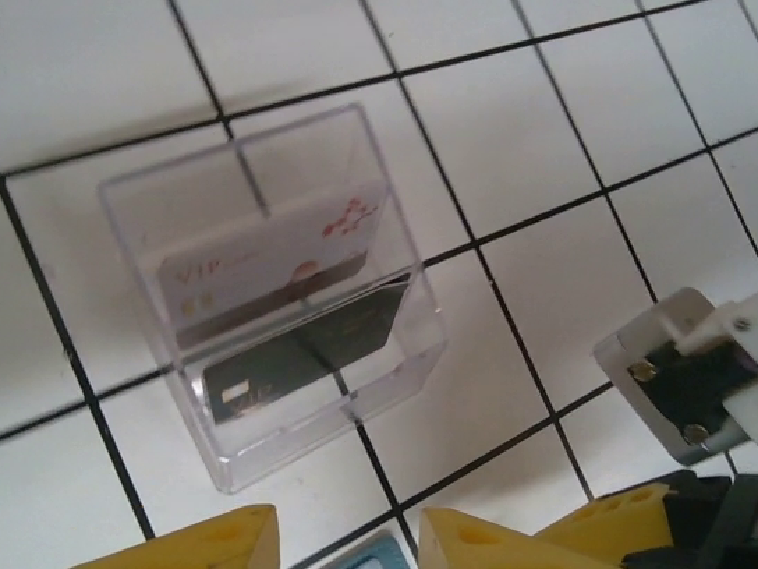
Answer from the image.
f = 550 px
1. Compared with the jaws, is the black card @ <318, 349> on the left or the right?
Looks like left.
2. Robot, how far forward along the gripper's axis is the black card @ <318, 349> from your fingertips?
0.124 m forward.
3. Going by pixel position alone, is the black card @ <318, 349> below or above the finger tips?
In the picture, the black card @ <318, 349> is above the finger tips.
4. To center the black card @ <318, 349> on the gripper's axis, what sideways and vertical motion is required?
It's 0.011 m left and 0.031 m down in the gripper's frame.
